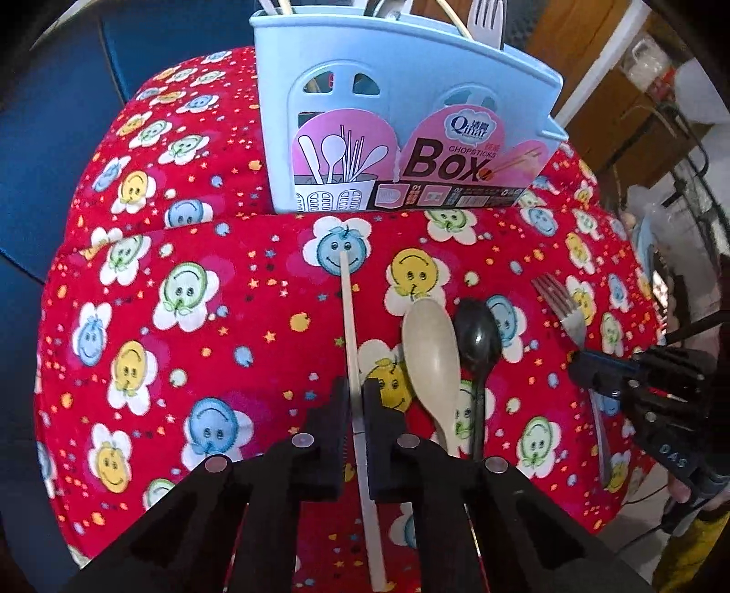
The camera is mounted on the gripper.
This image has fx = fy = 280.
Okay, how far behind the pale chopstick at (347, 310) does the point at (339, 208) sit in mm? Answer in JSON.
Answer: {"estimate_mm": 26}
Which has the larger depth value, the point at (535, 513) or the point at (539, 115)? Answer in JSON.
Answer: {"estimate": "point at (539, 115)"}
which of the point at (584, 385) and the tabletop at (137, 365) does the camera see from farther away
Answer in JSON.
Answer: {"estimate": "point at (584, 385)"}
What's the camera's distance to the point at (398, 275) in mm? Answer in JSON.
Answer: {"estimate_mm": 144}
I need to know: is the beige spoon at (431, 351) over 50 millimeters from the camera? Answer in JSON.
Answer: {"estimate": true}
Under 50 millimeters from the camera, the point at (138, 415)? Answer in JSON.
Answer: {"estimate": false}
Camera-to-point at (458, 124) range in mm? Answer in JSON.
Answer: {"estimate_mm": 107}
